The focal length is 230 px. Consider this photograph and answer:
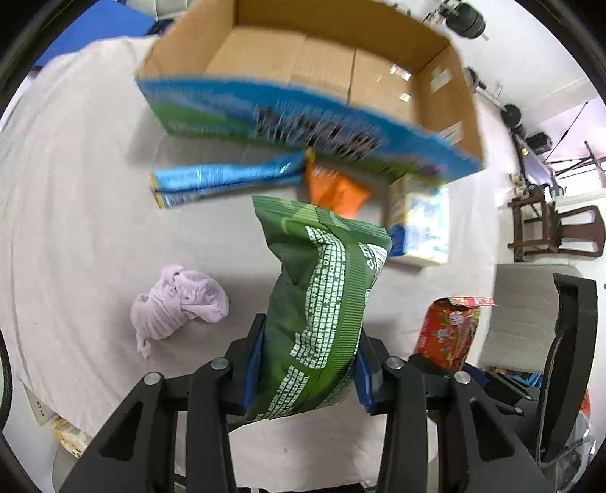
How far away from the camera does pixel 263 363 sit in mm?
89

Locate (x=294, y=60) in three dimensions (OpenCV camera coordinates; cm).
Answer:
(-1.2, -20.9, 18.0)

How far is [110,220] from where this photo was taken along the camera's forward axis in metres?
0.142

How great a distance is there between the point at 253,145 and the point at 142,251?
0.123 meters

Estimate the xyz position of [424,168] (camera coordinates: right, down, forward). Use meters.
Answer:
(0.099, -0.074, 0.165)

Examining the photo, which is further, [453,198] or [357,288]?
[453,198]

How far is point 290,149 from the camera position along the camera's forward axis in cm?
17.4

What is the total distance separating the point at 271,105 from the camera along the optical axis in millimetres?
118

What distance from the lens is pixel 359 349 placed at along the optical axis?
88 millimetres

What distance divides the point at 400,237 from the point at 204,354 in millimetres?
181

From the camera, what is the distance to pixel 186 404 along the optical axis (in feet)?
0.202

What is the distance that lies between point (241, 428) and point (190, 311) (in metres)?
0.114

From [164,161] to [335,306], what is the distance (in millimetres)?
176

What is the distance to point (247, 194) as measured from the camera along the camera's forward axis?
6.67 inches

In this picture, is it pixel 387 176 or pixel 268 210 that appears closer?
pixel 268 210

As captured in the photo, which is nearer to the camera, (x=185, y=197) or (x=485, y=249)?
(x=185, y=197)

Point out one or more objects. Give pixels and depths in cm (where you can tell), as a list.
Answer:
- blue packet (222, 181): 15.5 cm
- wooden chair (557, 227)
- yellow tissue pack (421, 224): 17.9 cm
- white cloth (75, 190)
- orange bag (337, 190): 17.8 cm
- open cardboard box (326, 68): 18.6 cm

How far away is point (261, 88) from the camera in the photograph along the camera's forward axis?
10.0cm
